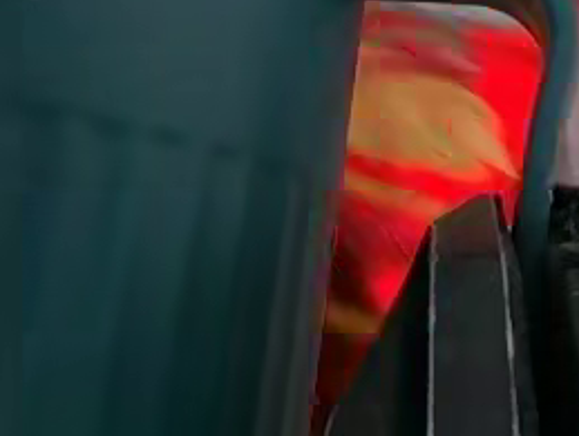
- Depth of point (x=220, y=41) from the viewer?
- around 3.5 inches
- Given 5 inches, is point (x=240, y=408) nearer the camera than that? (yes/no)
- yes
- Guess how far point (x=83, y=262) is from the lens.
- around 3.3 inches
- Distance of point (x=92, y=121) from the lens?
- around 3.3 inches
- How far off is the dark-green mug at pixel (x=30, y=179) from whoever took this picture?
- around 3.2 inches
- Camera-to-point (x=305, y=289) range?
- around 3.9 inches
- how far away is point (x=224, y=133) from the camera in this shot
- around 3.5 inches
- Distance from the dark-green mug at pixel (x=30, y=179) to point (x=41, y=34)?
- around 0.5 inches
